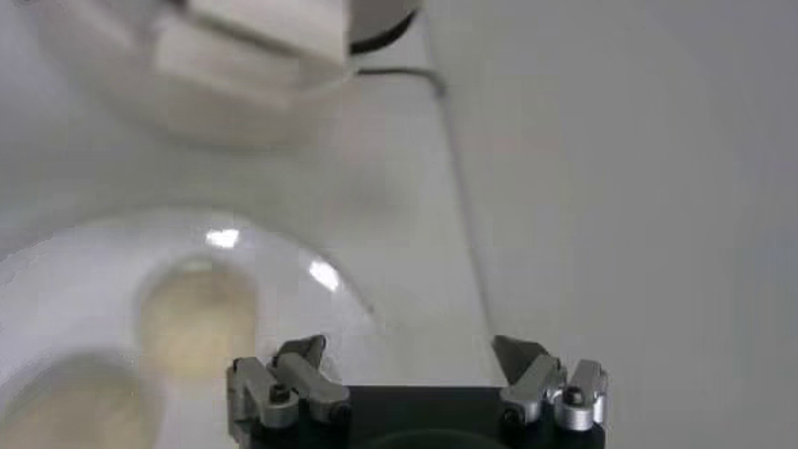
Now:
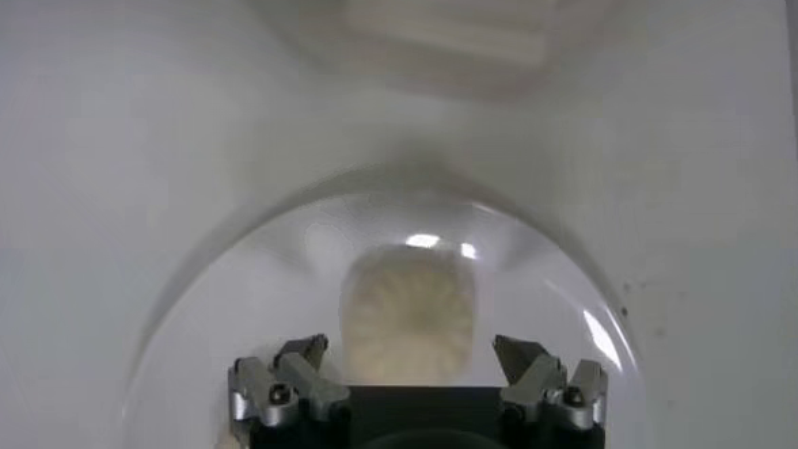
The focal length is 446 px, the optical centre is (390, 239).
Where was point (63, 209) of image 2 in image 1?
out of view
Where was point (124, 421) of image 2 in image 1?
out of view
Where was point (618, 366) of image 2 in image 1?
[365, 348]
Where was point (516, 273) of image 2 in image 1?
[291, 276]
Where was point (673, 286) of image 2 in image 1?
[405, 297]
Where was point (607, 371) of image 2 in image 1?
[358, 352]
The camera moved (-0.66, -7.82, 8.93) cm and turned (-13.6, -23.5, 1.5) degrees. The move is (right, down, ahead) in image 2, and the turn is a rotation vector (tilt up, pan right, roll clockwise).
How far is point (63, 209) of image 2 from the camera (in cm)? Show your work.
In image 1: out of view, so can't triangulate
Estimated depth ≈ 26.1 cm
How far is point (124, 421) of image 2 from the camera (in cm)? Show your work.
In image 1: out of view, so can't triangulate
Estimated depth ≈ 23.6 cm
